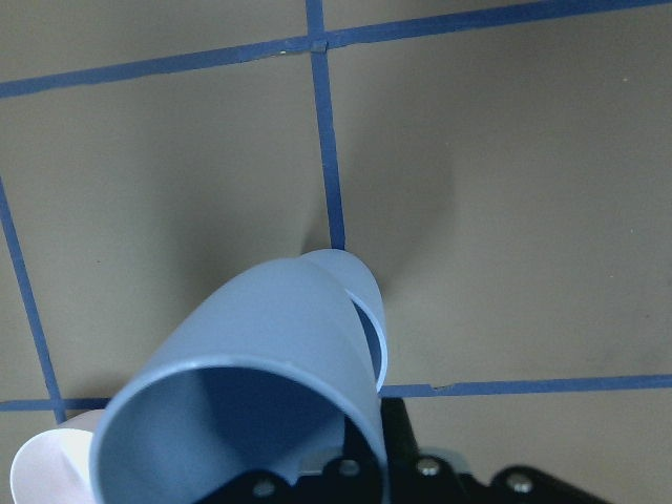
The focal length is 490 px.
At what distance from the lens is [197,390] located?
17.8 cm

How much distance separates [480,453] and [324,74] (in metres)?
0.282

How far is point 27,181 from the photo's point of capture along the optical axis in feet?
1.132

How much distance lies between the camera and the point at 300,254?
0.332 meters

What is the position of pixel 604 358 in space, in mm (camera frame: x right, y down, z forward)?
(176, 71, 323)

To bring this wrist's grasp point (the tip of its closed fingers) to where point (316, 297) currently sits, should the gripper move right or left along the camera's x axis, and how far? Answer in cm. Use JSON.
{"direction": "left", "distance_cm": 1.9}

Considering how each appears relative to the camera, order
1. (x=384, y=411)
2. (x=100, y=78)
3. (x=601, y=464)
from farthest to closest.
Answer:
(x=601, y=464) > (x=100, y=78) > (x=384, y=411)

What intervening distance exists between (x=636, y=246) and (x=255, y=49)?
26.6 centimetres

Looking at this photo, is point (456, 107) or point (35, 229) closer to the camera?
point (456, 107)

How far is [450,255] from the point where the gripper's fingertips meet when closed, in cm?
17.9

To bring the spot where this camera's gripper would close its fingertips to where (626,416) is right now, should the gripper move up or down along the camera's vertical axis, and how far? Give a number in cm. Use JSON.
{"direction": "down", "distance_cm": 5.4}

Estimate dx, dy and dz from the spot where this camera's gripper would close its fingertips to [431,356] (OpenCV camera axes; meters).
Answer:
(0.052, 0.015, 0.178)

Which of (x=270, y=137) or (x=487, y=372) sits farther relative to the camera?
(x=487, y=372)

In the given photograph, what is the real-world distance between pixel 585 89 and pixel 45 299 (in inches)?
15.60

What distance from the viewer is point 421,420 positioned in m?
0.352

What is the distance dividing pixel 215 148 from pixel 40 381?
0.241 m

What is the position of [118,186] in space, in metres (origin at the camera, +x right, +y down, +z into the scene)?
(-0.152, -0.045, 0.337)

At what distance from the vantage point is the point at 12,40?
1.054ft

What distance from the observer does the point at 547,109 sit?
0.290m

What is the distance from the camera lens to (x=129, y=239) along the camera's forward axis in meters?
0.346

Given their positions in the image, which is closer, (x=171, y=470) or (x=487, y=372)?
(x=171, y=470)

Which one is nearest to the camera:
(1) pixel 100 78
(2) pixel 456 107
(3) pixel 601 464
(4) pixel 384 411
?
(4) pixel 384 411

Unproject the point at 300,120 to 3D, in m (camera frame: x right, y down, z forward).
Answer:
(-0.024, -0.084, 0.310)

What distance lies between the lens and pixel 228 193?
328mm

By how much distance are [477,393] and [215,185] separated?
0.754ft

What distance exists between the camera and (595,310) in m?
0.316

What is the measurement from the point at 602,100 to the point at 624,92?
0.012 m
